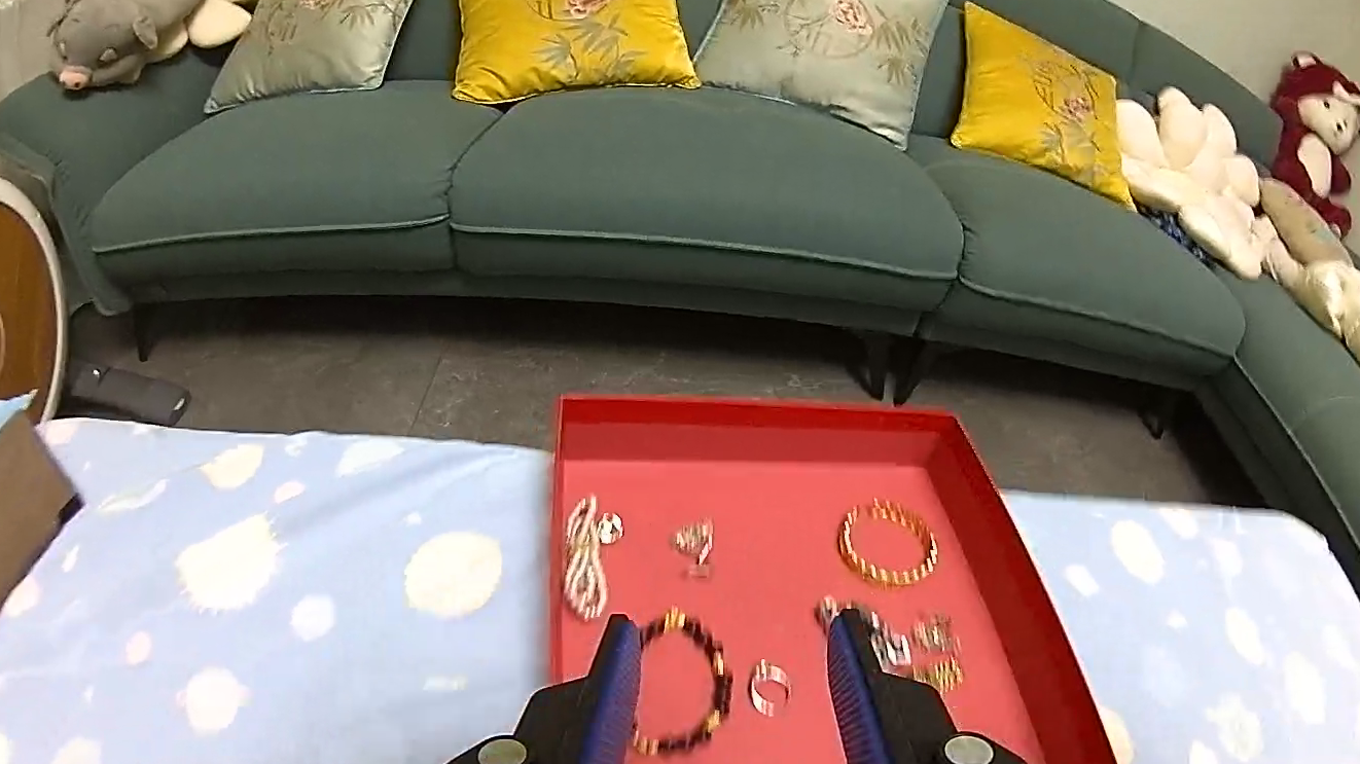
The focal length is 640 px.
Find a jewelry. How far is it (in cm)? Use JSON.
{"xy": [888, 511], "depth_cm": 37.9}
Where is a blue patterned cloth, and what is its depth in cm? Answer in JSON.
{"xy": [254, 613], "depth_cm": 25.1}
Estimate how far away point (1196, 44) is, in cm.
115.0
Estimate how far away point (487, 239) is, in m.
0.739
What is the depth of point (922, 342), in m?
1.035
